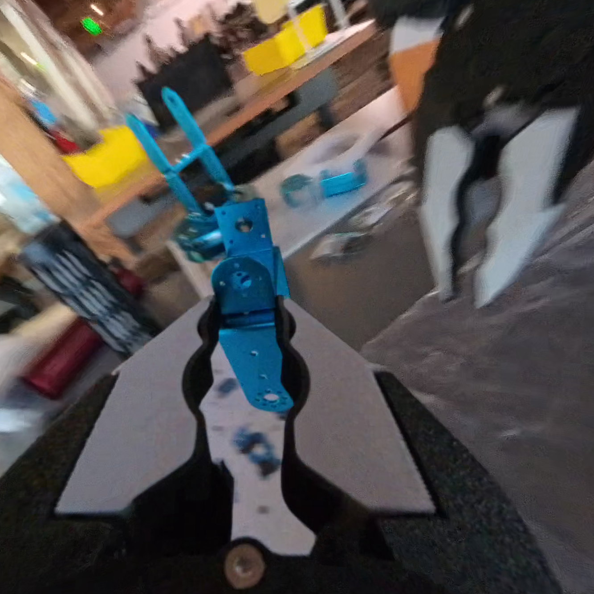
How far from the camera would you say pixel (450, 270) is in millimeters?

Roughly 244 mm

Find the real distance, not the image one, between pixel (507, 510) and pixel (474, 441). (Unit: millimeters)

Roughly 172 mm

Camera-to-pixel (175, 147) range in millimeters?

Roughly 1353 mm

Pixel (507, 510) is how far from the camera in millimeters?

Roughly 65 mm

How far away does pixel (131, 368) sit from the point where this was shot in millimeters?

Roughly 88 mm

